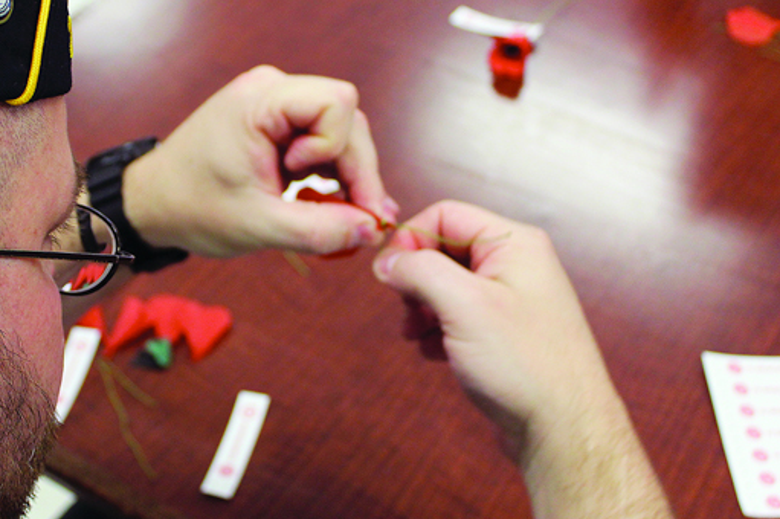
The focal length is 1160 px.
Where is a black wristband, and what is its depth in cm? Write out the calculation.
Position in the image: (113, 203)
Opposite edges: (104, 151), (151, 270)
Span in the image = sqrt((151 - 104)^2 + (270 - 151)^2) = 128 px
Physical span: about 5.5 cm
Distance = focal length * physical span / span in the image = 1160 * 5.5 / 128 = 49.8 cm
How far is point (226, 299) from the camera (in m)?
0.483
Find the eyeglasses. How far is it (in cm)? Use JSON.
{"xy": [63, 263], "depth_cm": 44.8}
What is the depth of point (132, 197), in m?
0.494
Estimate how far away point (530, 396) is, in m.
0.389
